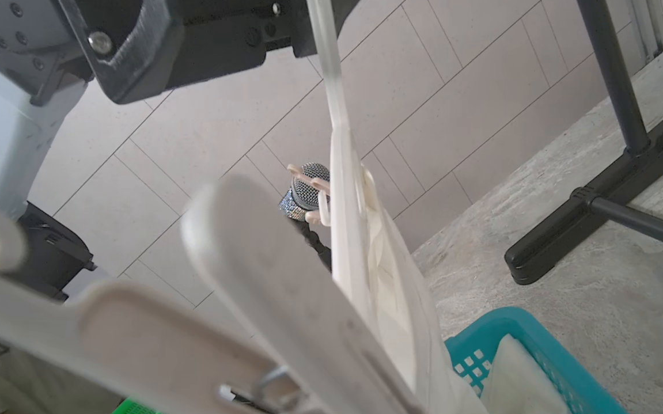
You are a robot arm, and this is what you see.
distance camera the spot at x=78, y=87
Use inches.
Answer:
12.7 in
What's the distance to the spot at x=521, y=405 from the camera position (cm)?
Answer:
26.6 cm
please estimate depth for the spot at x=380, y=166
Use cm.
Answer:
74.2 cm
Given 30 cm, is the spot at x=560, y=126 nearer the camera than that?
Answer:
no
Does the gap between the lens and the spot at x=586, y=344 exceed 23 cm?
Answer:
yes
